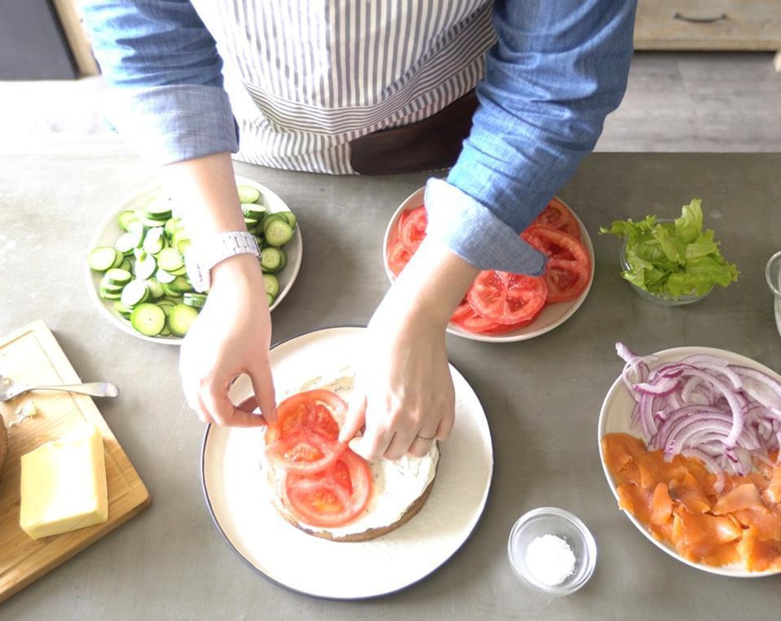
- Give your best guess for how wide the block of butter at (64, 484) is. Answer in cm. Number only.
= 8.5
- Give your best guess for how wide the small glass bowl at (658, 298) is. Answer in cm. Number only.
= 8.5
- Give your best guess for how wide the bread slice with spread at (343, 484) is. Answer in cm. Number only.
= 14.6
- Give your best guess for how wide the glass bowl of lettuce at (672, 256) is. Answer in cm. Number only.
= 10.4
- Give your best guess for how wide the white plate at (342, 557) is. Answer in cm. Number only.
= 25.3
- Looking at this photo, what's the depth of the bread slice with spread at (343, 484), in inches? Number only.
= 36.5
